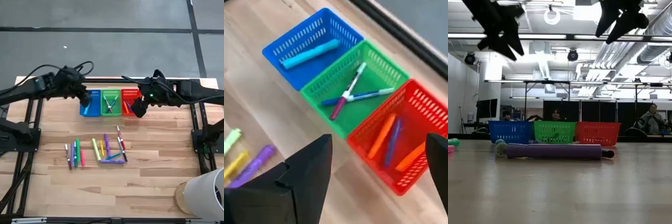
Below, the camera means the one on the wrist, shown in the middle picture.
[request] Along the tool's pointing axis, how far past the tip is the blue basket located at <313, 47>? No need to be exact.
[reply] 14 inches
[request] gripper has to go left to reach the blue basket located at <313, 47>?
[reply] yes
